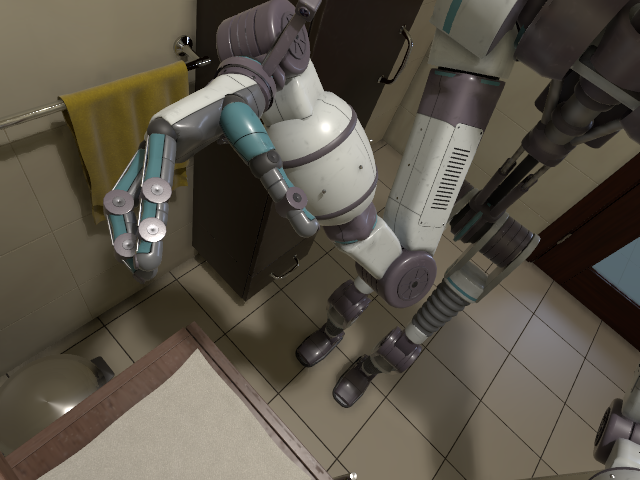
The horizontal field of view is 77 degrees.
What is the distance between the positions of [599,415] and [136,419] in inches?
78.52

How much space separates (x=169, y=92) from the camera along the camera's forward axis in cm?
87.1

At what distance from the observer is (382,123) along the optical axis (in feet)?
7.445

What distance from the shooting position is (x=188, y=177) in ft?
4.177

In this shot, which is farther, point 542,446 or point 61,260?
point 542,446

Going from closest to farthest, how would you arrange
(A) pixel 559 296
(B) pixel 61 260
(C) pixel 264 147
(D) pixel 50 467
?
(C) pixel 264 147 < (D) pixel 50 467 < (B) pixel 61 260 < (A) pixel 559 296

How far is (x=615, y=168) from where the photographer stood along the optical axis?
5.614 ft

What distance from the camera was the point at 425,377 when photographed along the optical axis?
167.1 cm

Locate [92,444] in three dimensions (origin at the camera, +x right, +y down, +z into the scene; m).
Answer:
(-0.309, 0.278, 0.551)

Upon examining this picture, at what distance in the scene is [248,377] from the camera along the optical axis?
148.6cm

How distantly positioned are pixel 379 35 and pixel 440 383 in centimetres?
136.6

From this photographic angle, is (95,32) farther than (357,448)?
No

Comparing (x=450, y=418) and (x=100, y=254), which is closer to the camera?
(x=100, y=254)

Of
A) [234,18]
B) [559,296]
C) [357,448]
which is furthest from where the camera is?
[559,296]

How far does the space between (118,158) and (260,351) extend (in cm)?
91.7

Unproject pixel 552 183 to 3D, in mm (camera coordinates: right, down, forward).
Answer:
(1100, -267, 1917)

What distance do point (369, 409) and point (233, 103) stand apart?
4.686ft

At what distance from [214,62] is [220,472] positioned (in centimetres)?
81.0

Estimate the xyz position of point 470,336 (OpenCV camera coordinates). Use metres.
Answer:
(0.684, 0.438, 1.841)

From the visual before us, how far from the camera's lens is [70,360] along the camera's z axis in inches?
40.56

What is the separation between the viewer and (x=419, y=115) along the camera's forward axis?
0.650 metres

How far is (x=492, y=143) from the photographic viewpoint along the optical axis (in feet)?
6.607

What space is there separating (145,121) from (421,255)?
0.642 meters
